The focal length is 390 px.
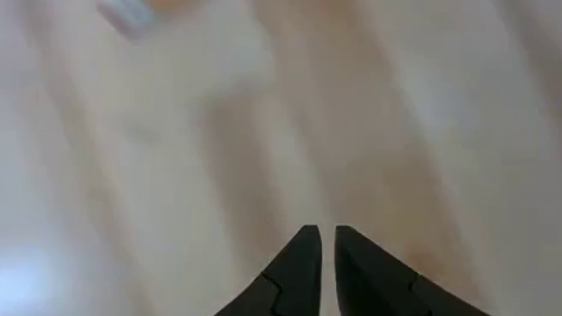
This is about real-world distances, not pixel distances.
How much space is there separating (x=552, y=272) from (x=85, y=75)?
21.6 centimetres

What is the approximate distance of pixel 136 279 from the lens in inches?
6.92

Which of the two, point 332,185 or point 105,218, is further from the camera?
point 105,218

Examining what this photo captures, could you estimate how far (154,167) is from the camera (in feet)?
0.58

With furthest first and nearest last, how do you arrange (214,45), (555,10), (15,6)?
(15,6) → (214,45) → (555,10)

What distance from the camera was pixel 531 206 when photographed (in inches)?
5.37

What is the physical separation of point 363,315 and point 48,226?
175 millimetres

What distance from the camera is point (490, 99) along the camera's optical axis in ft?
0.47

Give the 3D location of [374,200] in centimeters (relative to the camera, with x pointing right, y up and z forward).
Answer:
(3.7, -1.7, 15.1)

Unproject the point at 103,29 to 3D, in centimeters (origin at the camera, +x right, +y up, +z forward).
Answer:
(-8.5, 6.2, 19.1)

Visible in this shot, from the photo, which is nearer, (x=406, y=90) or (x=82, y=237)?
(x=406, y=90)

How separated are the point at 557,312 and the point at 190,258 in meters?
0.14

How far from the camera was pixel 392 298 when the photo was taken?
0.208 ft

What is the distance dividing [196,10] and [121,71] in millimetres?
46

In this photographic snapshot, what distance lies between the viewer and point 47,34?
7.86 inches

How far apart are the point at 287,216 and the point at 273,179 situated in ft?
0.05

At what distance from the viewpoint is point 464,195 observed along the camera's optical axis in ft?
0.47

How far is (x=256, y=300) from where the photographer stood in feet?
0.21

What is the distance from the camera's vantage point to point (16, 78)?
0.20 metres

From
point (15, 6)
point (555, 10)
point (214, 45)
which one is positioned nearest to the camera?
point (555, 10)

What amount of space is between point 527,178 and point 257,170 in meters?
0.10

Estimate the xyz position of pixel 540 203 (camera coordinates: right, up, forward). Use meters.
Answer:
(0.093, -0.016, 0.136)
